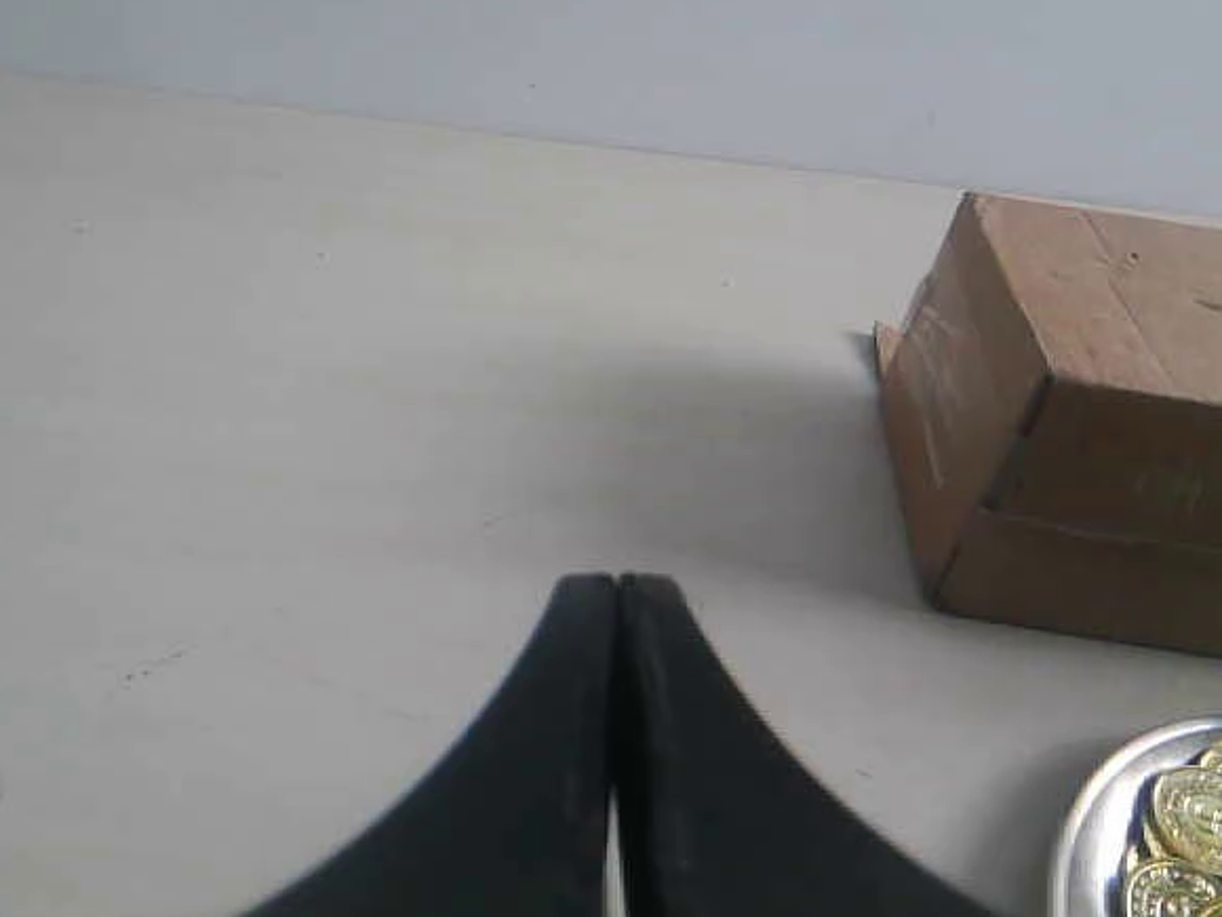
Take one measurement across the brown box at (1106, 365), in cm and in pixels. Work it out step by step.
True size ~ 16.0 cm
Edge pixels: (1067, 631), (1128, 218)
Size in pixels = sqrt((1128 - 1067)**2 + (631 - 218)**2) = 417 px
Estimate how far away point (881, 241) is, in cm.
60.7
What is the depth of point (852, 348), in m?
0.51
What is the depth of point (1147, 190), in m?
0.69
